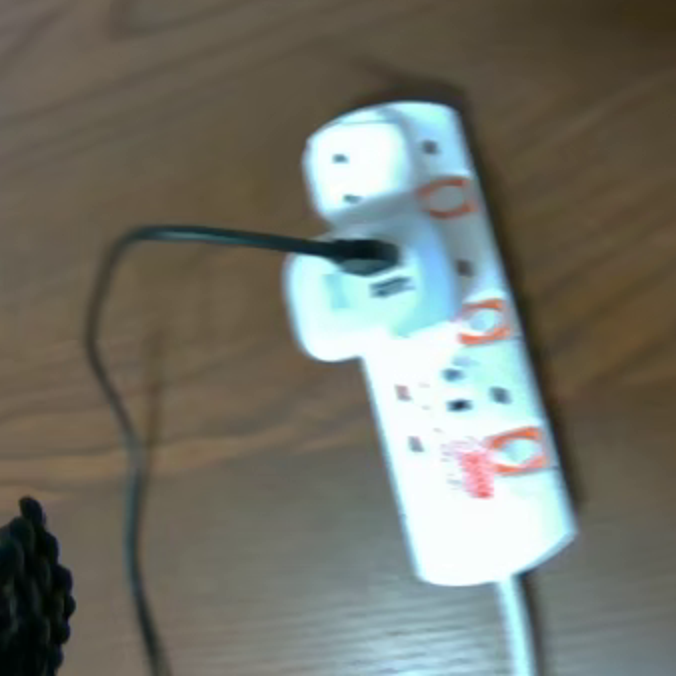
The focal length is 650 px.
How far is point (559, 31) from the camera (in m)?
0.29
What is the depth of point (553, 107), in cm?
28.7
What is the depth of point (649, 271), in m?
0.27
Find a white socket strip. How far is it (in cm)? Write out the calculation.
Pixel: (475, 469)
Edges: (346, 115), (482, 582)
Apparent span = sqrt((482 - 346)**2 + (582 - 115)**2) = 486 px
True span ~ 20.7 cm
Depth = focal length * true span / apparent span = 650 * 20.7 / 486 = 27.7 cm
